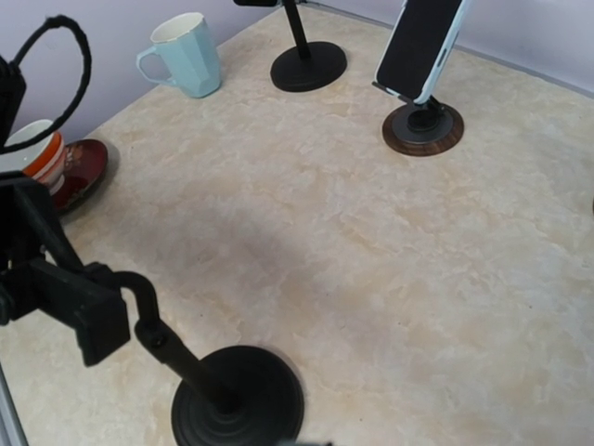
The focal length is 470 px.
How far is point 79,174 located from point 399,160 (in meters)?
0.45

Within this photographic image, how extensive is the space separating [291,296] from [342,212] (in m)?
0.11

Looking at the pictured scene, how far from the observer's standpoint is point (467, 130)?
0.52 metres

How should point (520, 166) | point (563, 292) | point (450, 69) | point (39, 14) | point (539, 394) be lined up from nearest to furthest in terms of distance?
point (539, 394)
point (563, 292)
point (520, 166)
point (450, 69)
point (39, 14)

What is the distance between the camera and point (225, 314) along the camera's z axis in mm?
442

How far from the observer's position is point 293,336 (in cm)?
40.8

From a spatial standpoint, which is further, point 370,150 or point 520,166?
point 370,150

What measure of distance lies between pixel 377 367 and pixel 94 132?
1.963ft

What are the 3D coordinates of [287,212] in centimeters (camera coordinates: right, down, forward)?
(-0.5, -1.2, 50.6)

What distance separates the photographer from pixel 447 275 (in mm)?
407

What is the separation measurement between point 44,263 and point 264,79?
0.53 m

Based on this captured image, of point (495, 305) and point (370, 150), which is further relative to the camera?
point (370, 150)

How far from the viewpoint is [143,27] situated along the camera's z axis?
75.4 centimetres

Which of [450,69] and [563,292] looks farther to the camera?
[450,69]

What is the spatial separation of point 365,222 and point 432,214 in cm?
6.6

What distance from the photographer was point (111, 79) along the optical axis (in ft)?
2.51

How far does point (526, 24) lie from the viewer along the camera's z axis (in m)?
0.54

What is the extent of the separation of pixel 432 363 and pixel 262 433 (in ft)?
0.47

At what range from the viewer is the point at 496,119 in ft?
1.69

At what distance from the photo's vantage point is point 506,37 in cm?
57.3

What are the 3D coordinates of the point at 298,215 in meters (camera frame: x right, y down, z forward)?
(0.006, -0.009, 0.498)

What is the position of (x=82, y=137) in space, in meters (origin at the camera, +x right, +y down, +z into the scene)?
(-0.368, -0.151, 0.782)

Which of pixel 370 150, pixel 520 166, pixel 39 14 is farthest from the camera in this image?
pixel 39 14
